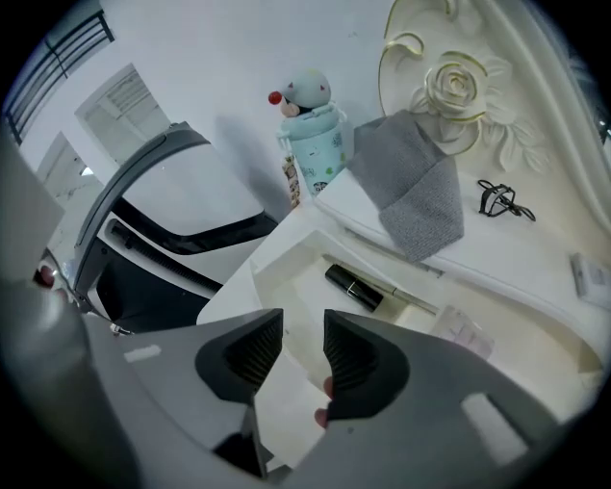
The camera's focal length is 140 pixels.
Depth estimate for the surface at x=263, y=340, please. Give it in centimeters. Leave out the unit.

8.0

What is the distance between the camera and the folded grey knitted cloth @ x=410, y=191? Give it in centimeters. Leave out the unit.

10.6

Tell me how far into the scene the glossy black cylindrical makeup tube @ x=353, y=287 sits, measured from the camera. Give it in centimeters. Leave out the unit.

16.2

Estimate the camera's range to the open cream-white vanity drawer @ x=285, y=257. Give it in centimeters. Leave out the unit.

18.3

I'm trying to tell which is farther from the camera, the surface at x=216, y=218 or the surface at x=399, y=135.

surface at x=216, y=218

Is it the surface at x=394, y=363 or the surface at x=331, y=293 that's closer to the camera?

surface at x=394, y=363

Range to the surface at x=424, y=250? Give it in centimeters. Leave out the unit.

9.3

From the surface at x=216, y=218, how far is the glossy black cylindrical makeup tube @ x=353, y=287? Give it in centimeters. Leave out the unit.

38.1

